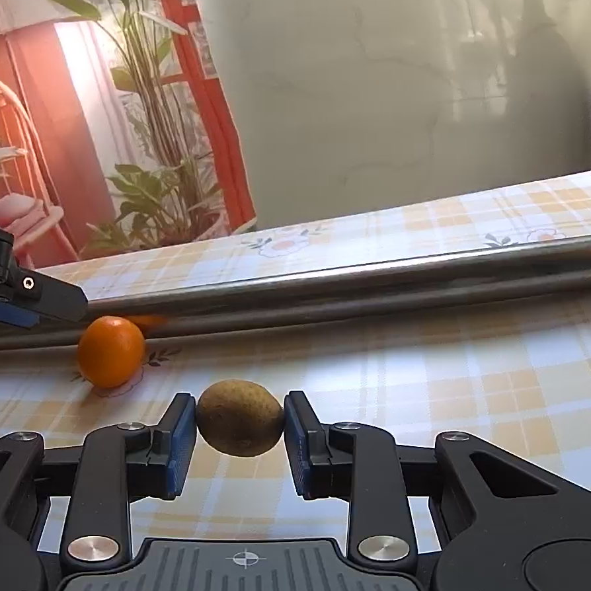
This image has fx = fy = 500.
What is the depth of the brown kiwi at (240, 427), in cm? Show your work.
True size ≈ 2.2 cm
Edge pixels: (240, 379), (240, 457)
Apparent size = 457 − 379 = 78 px
Depth = focal length × true size / apparent size = 500 × 2.2 / 78 = 14.1 cm
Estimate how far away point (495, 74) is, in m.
1.079
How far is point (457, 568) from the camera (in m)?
0.051
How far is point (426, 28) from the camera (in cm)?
106.4
